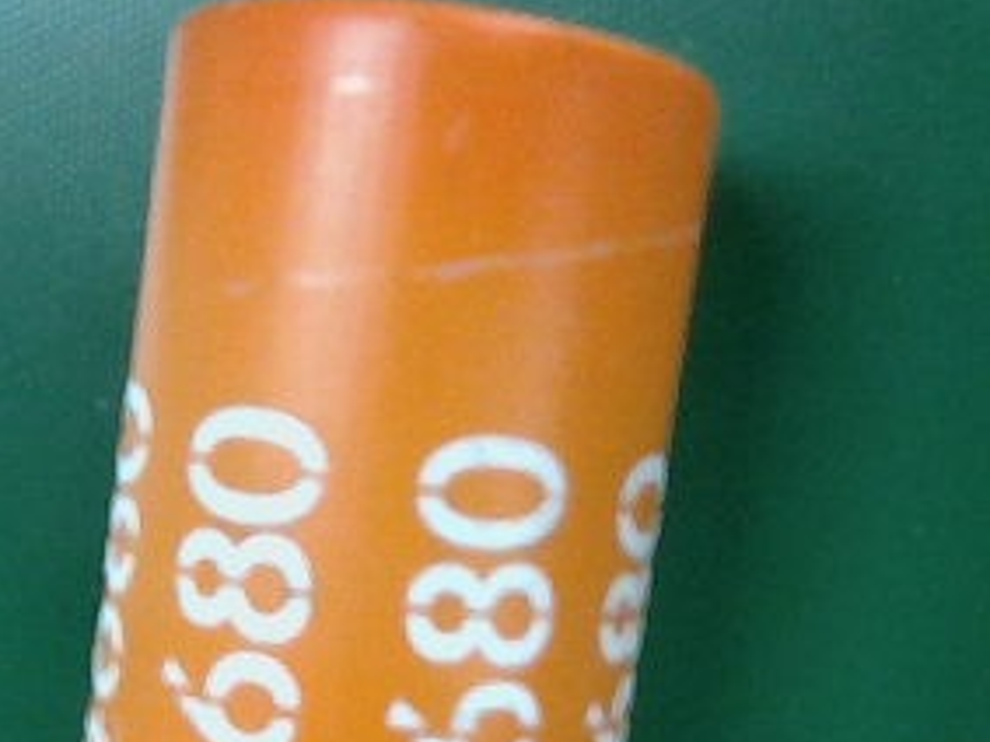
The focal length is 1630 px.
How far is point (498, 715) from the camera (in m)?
0.118
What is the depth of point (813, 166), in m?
0.151
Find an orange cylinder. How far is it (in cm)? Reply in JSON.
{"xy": [425, 208], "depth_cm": 11.4}
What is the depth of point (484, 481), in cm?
11.6
